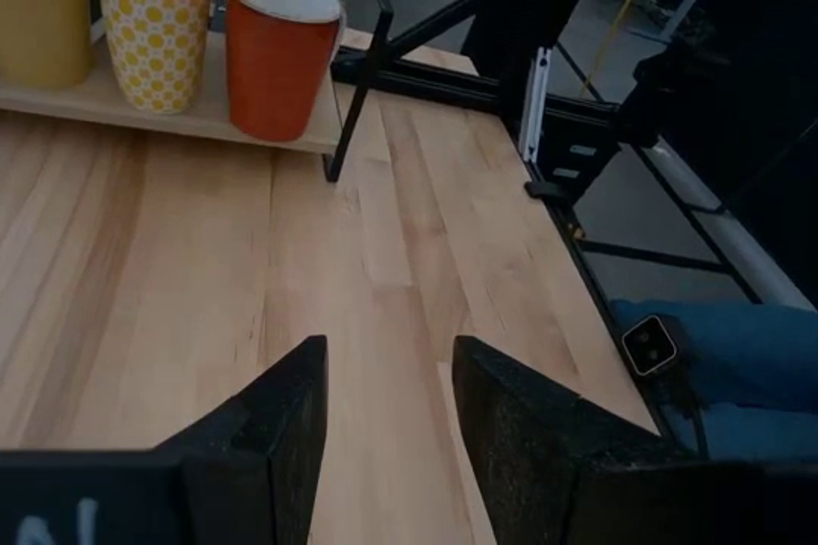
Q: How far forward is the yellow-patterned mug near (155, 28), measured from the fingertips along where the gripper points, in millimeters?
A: Roughly 330 millimeters.
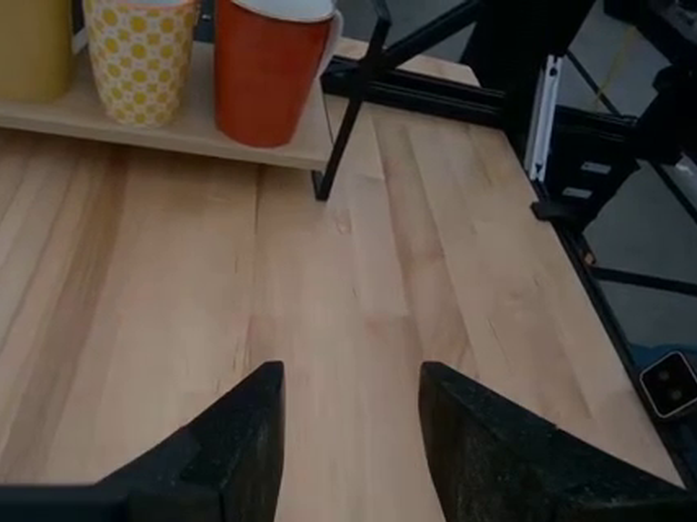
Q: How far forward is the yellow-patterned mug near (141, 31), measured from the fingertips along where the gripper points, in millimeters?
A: Roughly 336 millimeters.
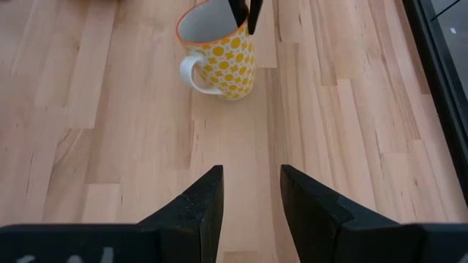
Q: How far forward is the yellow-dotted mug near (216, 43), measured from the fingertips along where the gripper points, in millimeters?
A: Roughly 167 millimeters.
